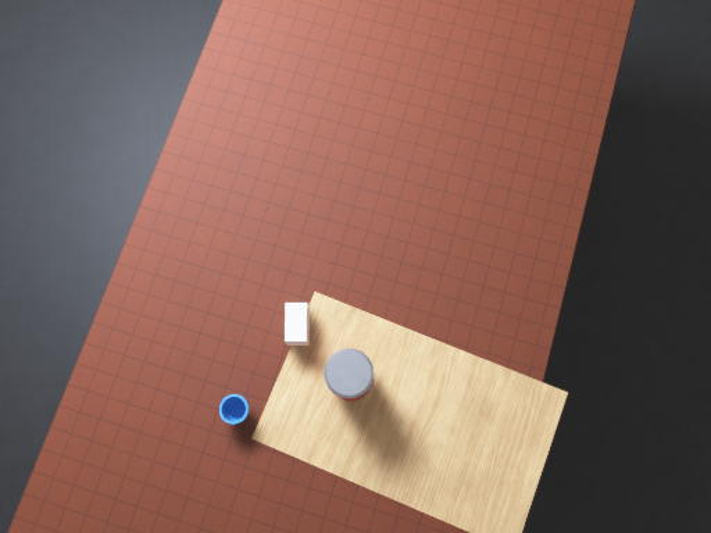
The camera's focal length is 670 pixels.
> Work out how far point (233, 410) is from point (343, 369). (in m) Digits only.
0.217
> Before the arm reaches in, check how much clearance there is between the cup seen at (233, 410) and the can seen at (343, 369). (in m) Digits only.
0.130
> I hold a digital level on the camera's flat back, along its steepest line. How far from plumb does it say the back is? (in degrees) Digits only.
76
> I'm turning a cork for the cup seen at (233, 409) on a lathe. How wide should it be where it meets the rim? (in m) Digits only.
0.038
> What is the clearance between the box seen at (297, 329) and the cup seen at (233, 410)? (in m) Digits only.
0.107
